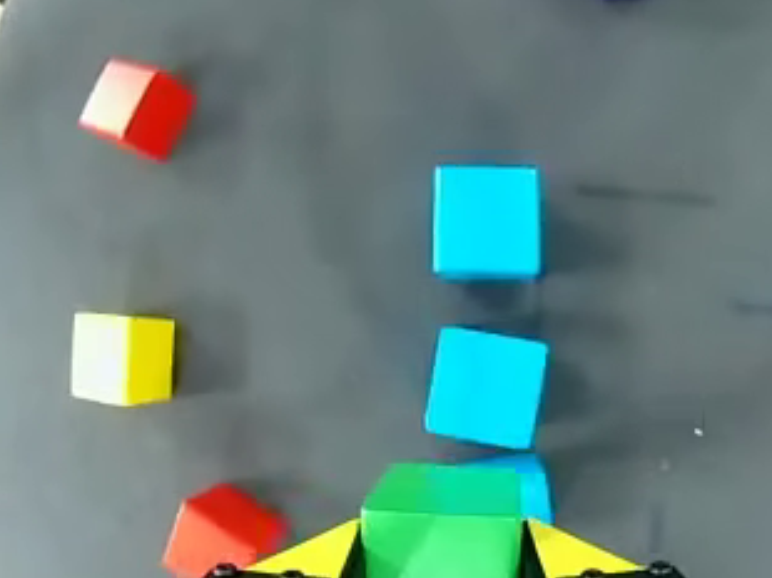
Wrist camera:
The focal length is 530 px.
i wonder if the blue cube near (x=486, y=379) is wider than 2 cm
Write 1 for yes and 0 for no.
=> 1
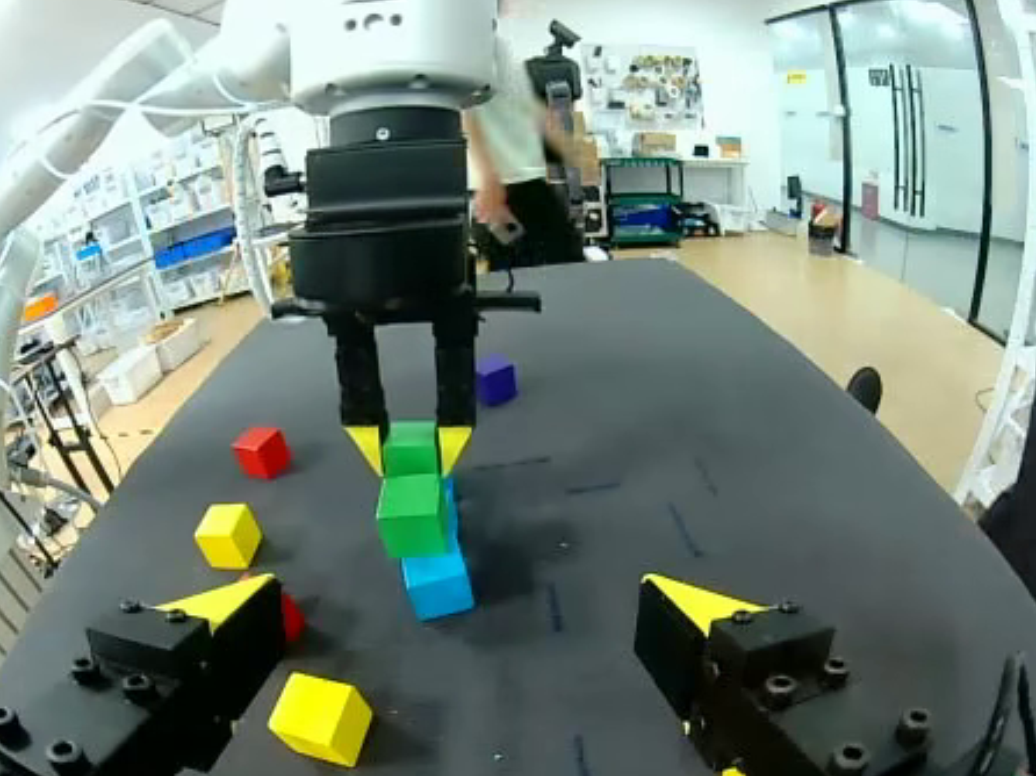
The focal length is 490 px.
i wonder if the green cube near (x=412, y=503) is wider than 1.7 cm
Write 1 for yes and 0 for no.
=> 1
